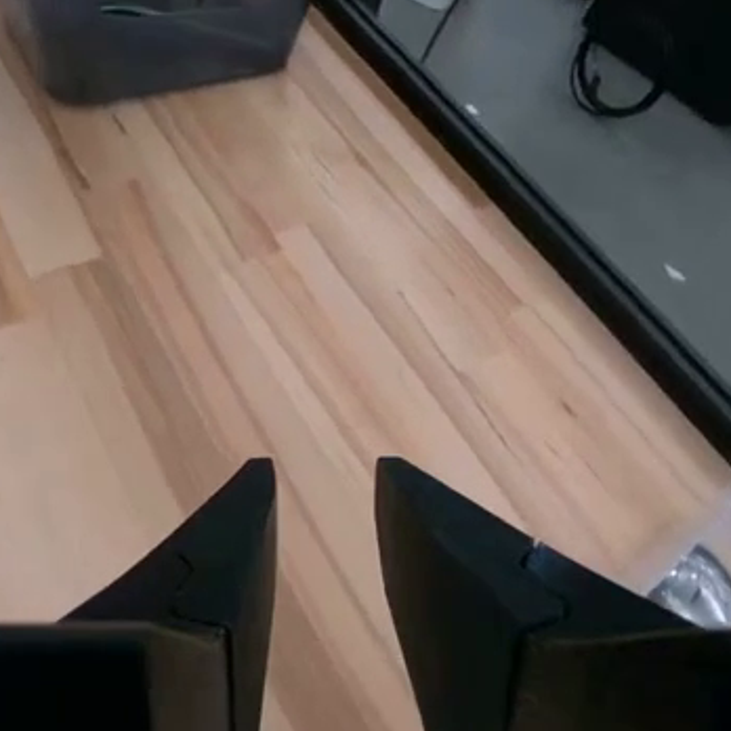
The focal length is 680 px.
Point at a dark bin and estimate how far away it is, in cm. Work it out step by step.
Location: (160, 57)
Endpoints: (17, 45), (293, 45)
Size in pixels = 293 - 17 = 276 px
Actual size ≈ 18.7 cm
Depth = focal length * actual size / size in pixels = 680 * 18.7 / 276 = 46.1 cm
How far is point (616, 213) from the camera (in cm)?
178.0
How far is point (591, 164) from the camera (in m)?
1.875
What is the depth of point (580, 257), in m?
0.412
